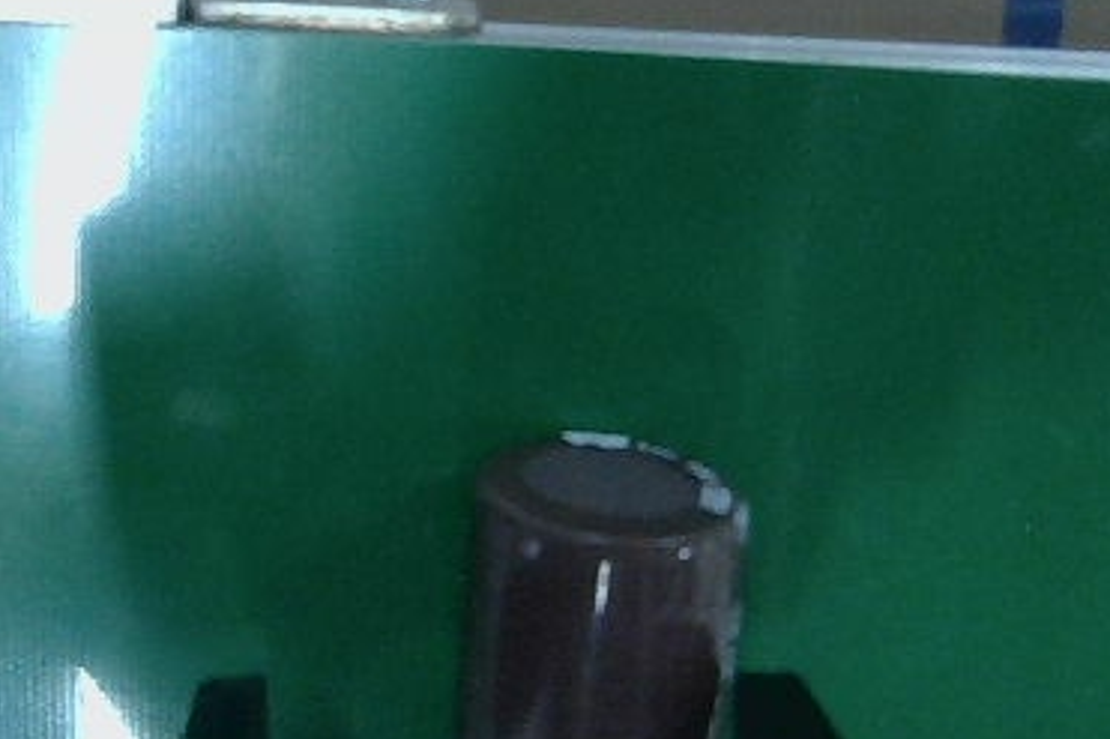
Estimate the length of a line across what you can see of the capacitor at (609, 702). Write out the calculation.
Physical size ≈ 2.9 cm
Edge pixels: (460, 688), (725, 713)
Apparent size = √((725 - 460)² + (713 - 688)²) = 266 px
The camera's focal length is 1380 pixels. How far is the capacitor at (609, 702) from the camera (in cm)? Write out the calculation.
Distance = focal length · physical size / apparent size = 1380 · 2.9 / 266 = 15.0 cm
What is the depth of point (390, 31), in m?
0.16
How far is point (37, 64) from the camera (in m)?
0.15
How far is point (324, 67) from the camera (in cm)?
15.6
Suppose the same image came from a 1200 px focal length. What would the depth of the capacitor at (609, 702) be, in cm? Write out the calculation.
Distance = focal length · physical size / apparent size = 1200 · 2.9 / 266 = 13.1 cm
